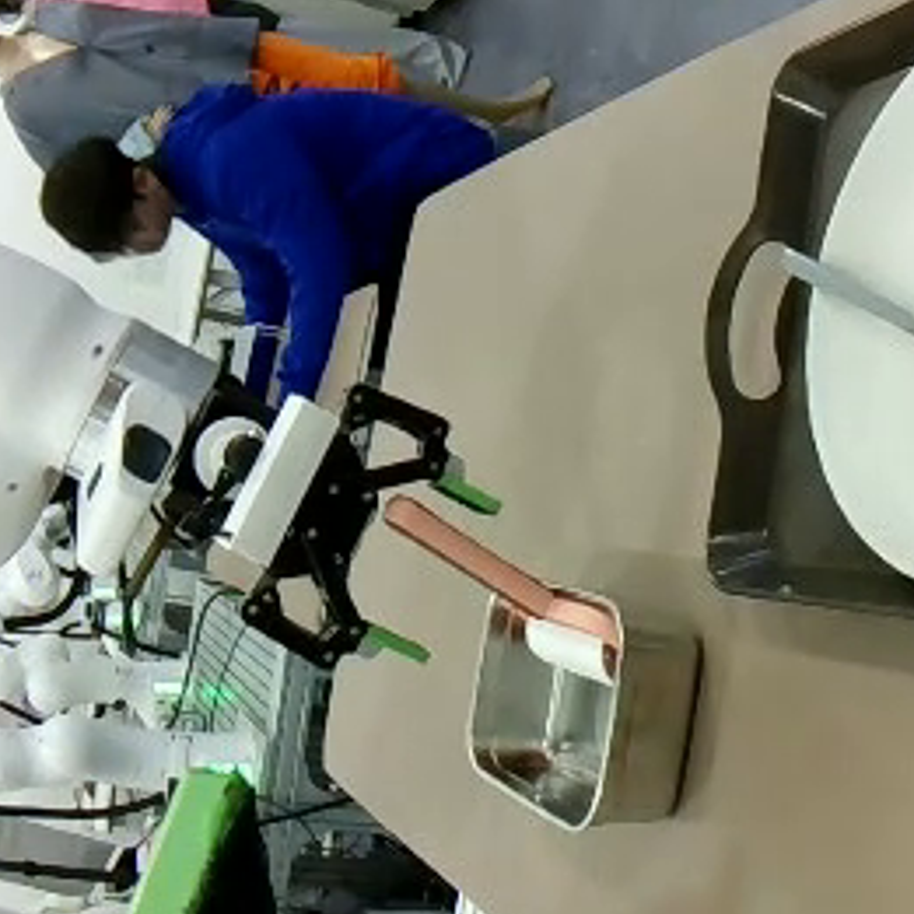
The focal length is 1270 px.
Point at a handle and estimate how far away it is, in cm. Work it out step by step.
Location: (407, 516)
Edges: (391, 505), (549, 609)
Size in pixels = sqrt((549 - 391)**2 + (609 - 505)**2) = 189 px
Real size ~ 10.5 cm
Distance = focal length * real size / size in pixels = 1270 * 10.5 / 189 = 70.6 cm
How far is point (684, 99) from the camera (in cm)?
81.9
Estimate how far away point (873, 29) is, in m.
0.600
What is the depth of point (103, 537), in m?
0.560
